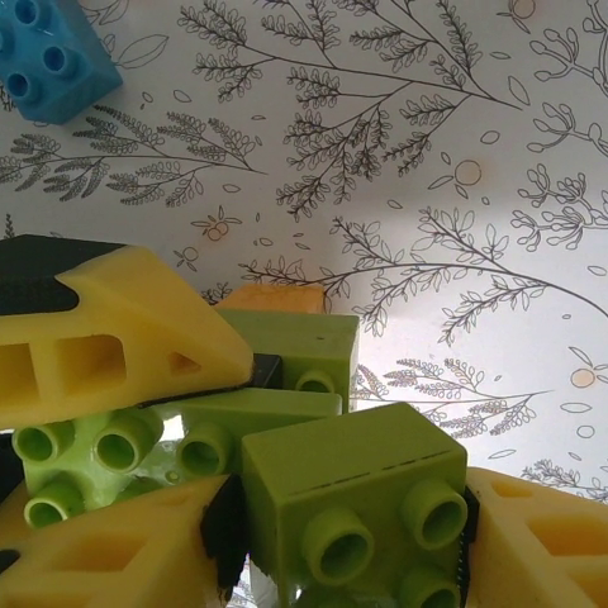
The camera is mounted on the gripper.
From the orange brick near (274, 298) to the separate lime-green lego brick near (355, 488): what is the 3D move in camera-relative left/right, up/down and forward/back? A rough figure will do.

2cm to the right, 3cm down, 11cm back

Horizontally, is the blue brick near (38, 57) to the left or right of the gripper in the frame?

left

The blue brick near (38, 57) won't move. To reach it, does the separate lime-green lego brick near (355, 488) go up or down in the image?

up

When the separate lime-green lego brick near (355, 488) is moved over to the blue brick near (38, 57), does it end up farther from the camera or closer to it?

farther

